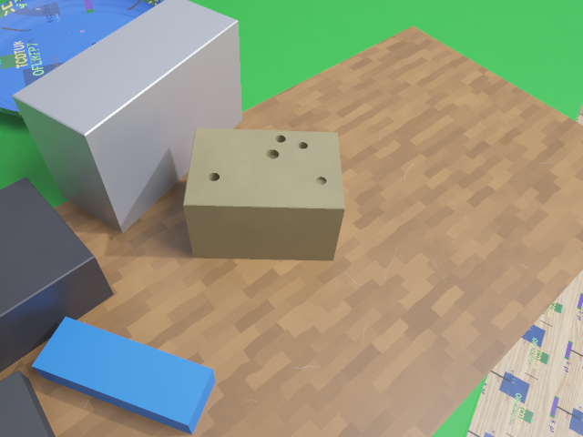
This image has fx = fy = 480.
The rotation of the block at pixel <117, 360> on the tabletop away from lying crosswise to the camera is 18 degrees.
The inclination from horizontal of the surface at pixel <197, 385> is 0 degrees.
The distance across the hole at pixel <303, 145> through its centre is 0.7 cm.
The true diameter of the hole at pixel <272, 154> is 0.9 cm.
